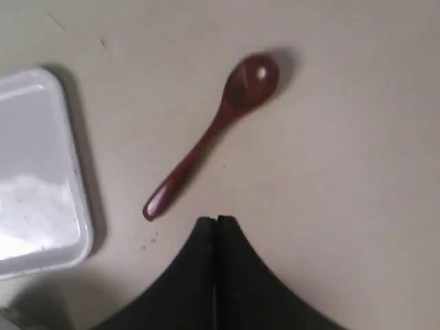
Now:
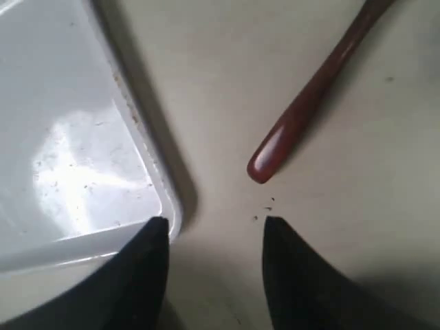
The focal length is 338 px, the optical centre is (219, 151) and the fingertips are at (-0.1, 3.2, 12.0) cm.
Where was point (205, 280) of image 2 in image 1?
[100, 296]
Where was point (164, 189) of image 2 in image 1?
[84, 220]
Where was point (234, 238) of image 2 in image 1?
[127, 262]
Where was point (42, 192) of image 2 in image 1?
out of view
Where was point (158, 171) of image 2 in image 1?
[82, 207]
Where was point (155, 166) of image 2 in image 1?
[81, 204]
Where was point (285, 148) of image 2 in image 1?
[165, 199]
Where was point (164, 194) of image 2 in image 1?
[83, 224]
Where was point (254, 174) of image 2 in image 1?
[146, 215]
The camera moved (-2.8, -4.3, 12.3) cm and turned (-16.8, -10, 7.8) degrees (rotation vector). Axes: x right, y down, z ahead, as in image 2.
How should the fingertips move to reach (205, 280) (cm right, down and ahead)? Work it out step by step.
Match in image 1: (100, 296)
Lens distortion: small
With the camera's turn undone = (100, 296) rotated by (16.8, 10, -7.8) degrees = (182, 195)
Parallax in y = 195 - 280 = -85 px
Pixels from centre = 195 - 151 = 44 px
Depth = (focal length × move down - pixels from centre × move ahead) / parallax = (338 × (-4.3) - 44 × 12.3) / (-85) = (-1453.4 - 541.2) / (-85) = -1994.6 / (-85) = 23.5 cm
Right of the camera = (x - centre x) × depth / focal length = (205 - 219) × 23.5 / 338 = -1.0 cm
Down from the camera = (y - centre y) × depth / focal length = (280 - 151) × 23.5 / 338 = 9.0 cm
From the fingertips = (right, down, depth) - fingertips = (-1.0, 9.0, 23.5) - (-0.1, 3.2, 12.0) = (-0.9, 5.8, 11.5) cm
Between the fingers? no
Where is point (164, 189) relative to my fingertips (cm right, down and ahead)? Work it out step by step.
Match in image 1: (84, 220)
Lens distortion: small
With the camera's turn undone = (84, 220) rotated by (16.8, 10, -7.8) degrees = (154, 132)
Parallax in y = 132 - 189 = -57 px
Pixels from centre = 132 - 151 = -19 px
Depth = (focal length × move down - pixels from centre × move ahead) / parallax = (338 × (-4.3) - (-19) × 12.3) / (-57) = (-1453.4 - (-233.7)) / (-57) = -1219.7 / (-57) = 21.4 cm
Right of the camera = (x - centre x) × depth / focal length = (164 - 219) × 21.4 / 338 = -3.5 cm
Down from the camera = (y - centre y) × depth / focal length = (189 - 151) × 21.4 / 338 = 2.4 cm
From the fingertips = (right, down, depth) - fingertips = (-3.5, 2.4, 21.4) - (-0.1, 3.2, 12.0) = (-3.4, -0.8, 9.4) cm
Between the fingers? no
